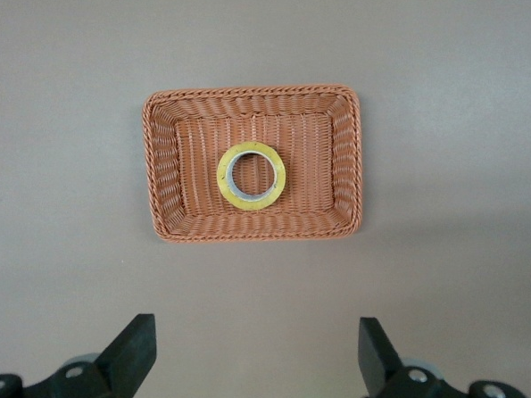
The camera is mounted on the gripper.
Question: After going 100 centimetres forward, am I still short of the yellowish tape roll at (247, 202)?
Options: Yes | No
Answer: No

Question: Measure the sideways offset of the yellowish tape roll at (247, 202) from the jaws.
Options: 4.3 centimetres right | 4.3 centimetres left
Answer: 4.3 centimetres left

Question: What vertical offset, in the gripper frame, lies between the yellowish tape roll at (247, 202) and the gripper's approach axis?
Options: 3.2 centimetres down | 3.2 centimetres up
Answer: 3.2 centimetres up

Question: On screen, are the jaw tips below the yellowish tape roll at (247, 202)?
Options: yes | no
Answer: yes

